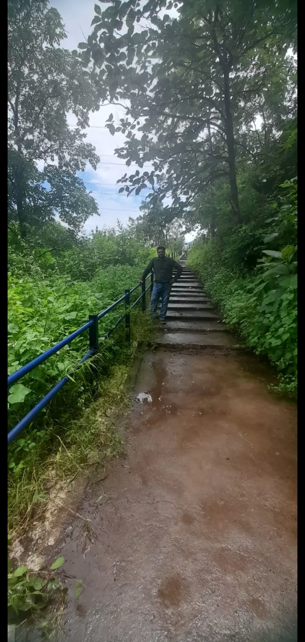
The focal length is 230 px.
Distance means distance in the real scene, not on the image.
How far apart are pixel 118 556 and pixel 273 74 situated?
3.01m

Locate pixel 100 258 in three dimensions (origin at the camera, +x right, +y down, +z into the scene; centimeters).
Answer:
(-98, -116, 433)

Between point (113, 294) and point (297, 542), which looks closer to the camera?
point (297, 542)

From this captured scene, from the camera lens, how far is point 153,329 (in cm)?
443

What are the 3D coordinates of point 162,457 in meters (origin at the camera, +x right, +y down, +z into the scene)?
(0.07, 1.02, 1.73)

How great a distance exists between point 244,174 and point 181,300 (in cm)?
400

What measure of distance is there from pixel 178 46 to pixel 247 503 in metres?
3.15

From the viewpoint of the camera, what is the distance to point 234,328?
4062 millimetres

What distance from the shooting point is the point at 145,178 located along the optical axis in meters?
2.12

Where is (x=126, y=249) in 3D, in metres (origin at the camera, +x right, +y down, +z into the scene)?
(-0.58, -1.59, 5.11)

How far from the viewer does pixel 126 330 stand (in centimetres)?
374

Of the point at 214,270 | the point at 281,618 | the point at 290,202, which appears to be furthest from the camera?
the point at 214,270

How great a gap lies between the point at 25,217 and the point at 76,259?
1783 millimetres

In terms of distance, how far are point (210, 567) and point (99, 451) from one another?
3.25 ft

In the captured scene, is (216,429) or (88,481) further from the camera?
(216,429)

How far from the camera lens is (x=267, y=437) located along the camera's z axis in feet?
5.32

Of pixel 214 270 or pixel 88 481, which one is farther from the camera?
pixel 214 270

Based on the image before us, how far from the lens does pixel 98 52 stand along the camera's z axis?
160 centimetres

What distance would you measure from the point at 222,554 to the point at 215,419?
39.6 inches

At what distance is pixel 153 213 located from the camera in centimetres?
251

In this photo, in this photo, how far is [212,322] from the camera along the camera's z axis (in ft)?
15.9

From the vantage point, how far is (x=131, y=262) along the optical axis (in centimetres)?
556

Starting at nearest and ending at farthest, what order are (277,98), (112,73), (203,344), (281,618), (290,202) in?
1. (281,618)
2. (290,202)
3. (277,98)
4. (112,73)
5. (203,344)
